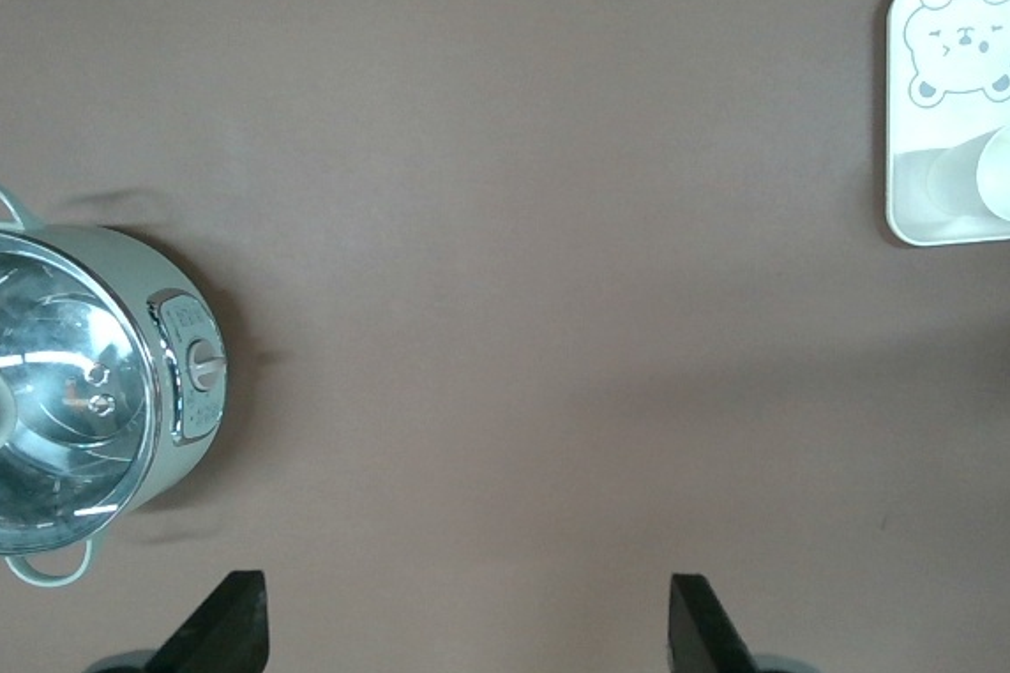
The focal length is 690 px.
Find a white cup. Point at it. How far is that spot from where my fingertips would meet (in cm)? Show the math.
Where the fingertips would meet: at (467, 610), depth ~ 16.4 cm
White cup: at (1009, 172), depth ~ 51.6 cm
Ahead = object depth - fingertip depth = 51.6 - 16.4 = 35.2 cm
Right of the fingertips ~ 39.0 cm
Down from the fingertips ~ -19.9 cm
Straight-line distance = sqrt(ahead**2 + right**2 + down**2) = sqrt(35.2**2 + 39.0**2 + (-19.9)**2) = 56.2 cm
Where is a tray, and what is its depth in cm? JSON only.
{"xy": [977, 48], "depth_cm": 57.3}
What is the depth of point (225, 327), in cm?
61.9
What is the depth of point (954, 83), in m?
0.58
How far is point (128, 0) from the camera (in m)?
0.57
